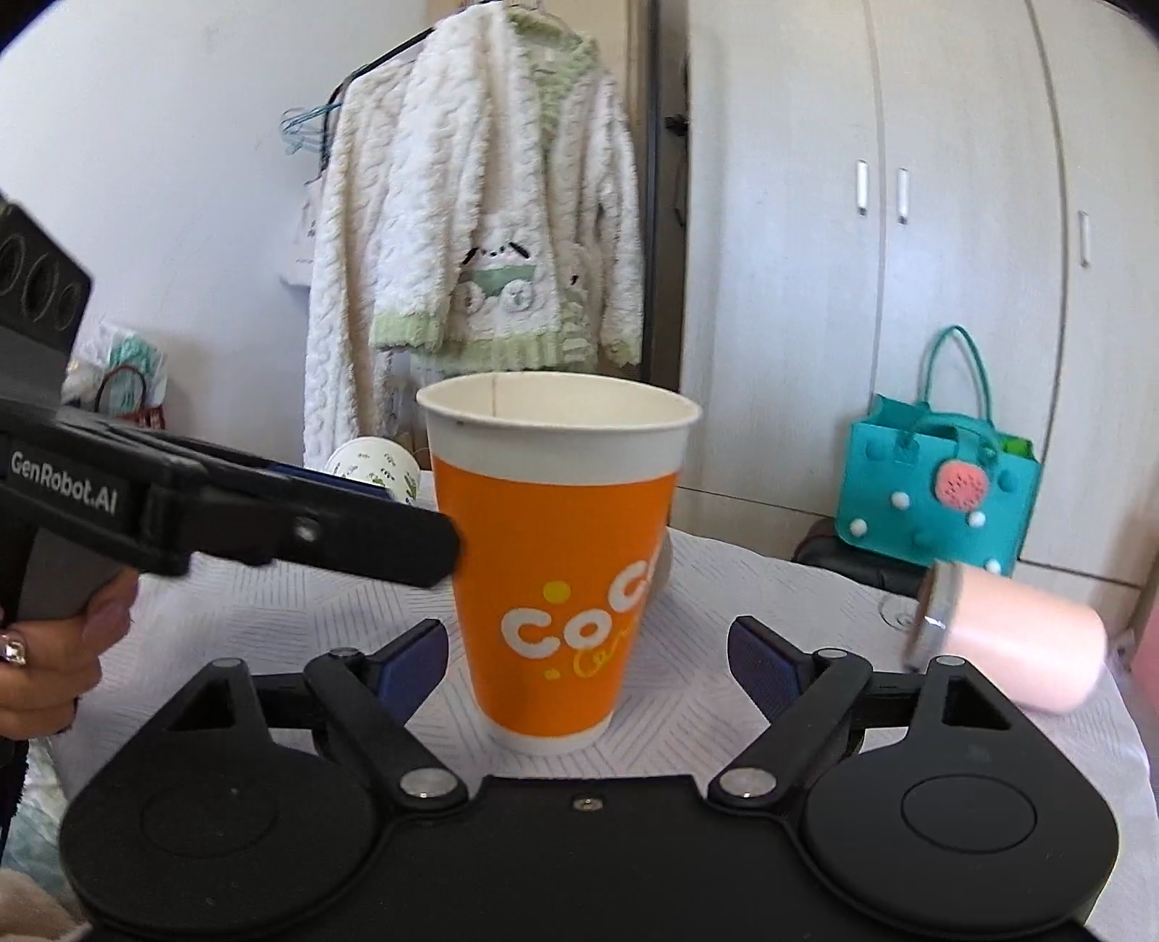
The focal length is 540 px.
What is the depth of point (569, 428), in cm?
13.8
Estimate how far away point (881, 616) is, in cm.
29.5
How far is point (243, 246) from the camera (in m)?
1.061
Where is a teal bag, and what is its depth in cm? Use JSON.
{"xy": [935, 485], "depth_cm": 61.7}
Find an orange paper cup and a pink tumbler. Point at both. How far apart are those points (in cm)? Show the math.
Orange paper cup: at (557, 472), depth ≈ 14.3 cm
Pink tumbler: at (984, 613), depth ≈ 20.5 cm
Difference in the image plane ≈ 20.9 cm
Depth difference = 20.5 − 14.3 = 6.2 cm
Straight-line distance = √(difference in the image plane² + depth difference²) = √(20.9² + 6.2²) = 21.8 cm
